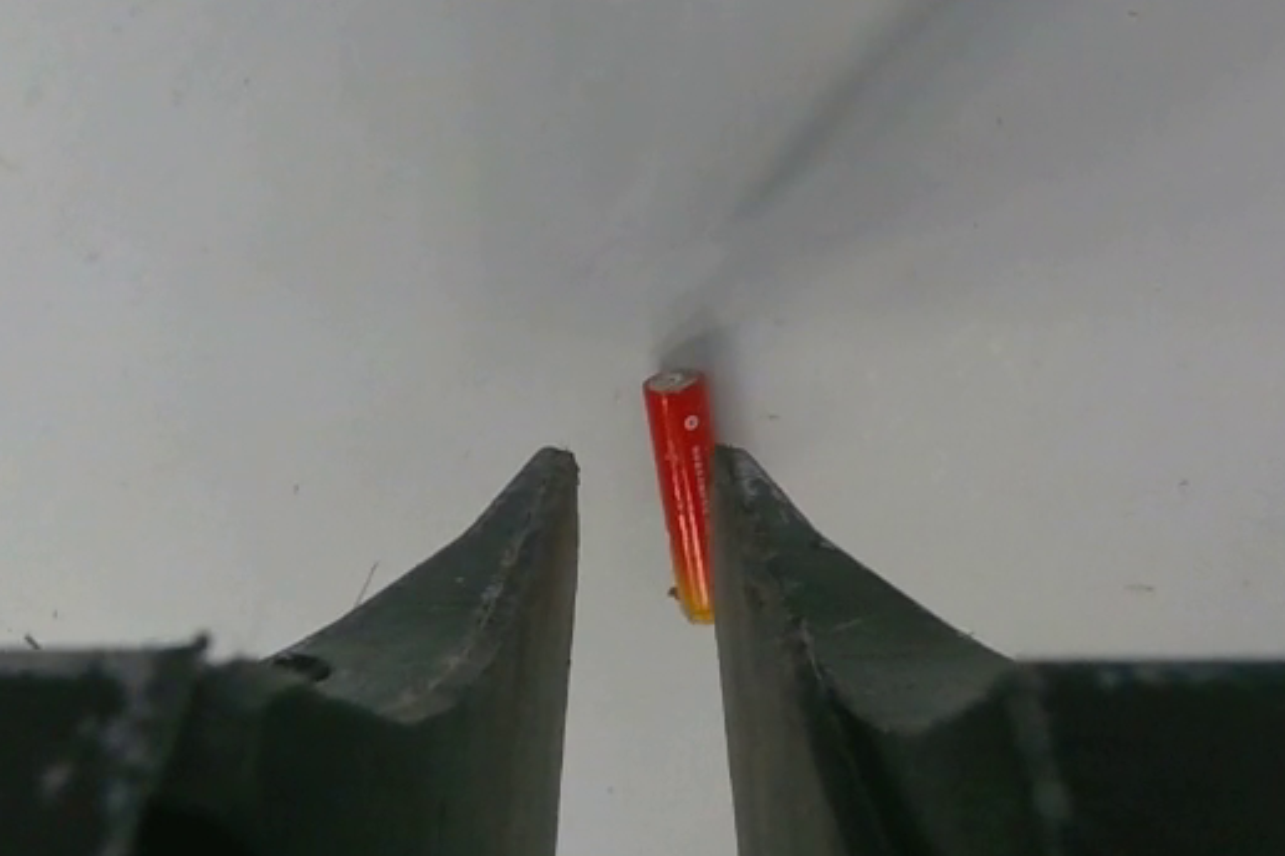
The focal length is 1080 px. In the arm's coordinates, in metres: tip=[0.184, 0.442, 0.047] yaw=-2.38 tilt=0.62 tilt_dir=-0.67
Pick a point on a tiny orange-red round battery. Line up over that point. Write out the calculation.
Tiny orange-red round battery: at (676, 391)
Spot straight below the gripper: (656, 409)
Gap right in the image: about 0.004 m
Gap up in the image: about 0.003 m
Image right, in the arm's axes = (cos(yaw), sin(yaw)) = (cos(-2.38), sin(-2.38)) = (-0.724, -0.690)
Image up, in the arm's axes = (-sin(yaw), cos(yaw)) = (0.690, -0.724)
Move = gap right * image right + gap up * image up = 0.004 * (-0.724, -0.690) + 0.003 * (0.690, -0.724) = (-0.001, -0.005) m
Goal = tip + move = (0.184, 0.442) + (-0.001, -0.005) = (0.183, 0.437) m
Distance to move = sqrt((-0.001)^2 + (-0.005)^2) = 0.005 m
Lined up before moving (within 0.02 m)? 0.005 < 0.02, so yes
